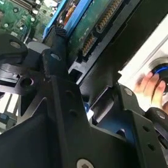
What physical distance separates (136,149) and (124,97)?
0.04 meters

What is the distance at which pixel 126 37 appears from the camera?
0.390 feet

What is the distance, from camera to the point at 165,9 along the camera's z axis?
111 mm

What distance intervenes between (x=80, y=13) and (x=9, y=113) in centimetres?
37.6

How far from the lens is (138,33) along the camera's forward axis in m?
0.12

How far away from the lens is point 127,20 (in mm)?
114

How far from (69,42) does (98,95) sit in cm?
3.9

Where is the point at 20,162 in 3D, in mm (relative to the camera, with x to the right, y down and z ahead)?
(-17, 21, 65)

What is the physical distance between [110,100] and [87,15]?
52 millimetres

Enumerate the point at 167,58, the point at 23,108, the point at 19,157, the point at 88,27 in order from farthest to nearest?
1. the point at 167,58
2. the point at 88,27
3. the point at 23,108
4. the point at 19,157

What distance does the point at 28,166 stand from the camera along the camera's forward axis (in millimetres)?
65

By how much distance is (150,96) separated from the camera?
54.1 cm

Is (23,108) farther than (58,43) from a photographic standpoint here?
No

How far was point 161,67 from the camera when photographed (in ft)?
1.77

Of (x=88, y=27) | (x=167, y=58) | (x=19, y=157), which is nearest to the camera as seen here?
(x=19, y=157)

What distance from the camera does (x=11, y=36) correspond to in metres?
0.11

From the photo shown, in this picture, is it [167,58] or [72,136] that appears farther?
[167,58]

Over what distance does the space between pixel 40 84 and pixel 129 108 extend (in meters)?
0.04

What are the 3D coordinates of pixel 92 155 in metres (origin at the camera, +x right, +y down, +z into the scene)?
(0.002, 0.020, 0.071)

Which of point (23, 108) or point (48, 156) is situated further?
point (23, 108)

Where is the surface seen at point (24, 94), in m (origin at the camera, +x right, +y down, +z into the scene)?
(-0.028, 0.005, 0.110)

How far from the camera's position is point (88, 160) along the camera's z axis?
0.225 feet
